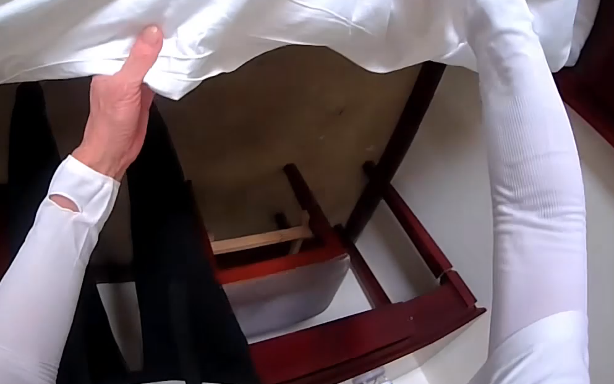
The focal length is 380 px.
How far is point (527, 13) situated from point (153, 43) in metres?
0.303

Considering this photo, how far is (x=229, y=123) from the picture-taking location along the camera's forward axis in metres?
1.101

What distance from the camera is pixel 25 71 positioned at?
10.92 inches

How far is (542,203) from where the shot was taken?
0.233 m

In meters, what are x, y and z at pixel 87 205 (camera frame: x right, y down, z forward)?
(-0.177, 0.017, 0.276)

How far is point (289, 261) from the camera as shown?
1.103m

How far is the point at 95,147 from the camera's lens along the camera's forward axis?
27.3 centimetres

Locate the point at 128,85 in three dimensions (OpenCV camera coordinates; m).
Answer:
(-0.140, -0.082, 0.269)

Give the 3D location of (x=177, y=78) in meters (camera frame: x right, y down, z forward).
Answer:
(-0.102, -0.089, 0.280)

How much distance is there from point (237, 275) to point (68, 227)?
0.753 meters

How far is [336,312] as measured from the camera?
4.573 feet

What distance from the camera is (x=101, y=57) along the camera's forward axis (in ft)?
0.891

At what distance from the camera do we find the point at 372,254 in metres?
1.576

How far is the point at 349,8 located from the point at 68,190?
302 mm

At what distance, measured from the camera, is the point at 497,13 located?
0.233m
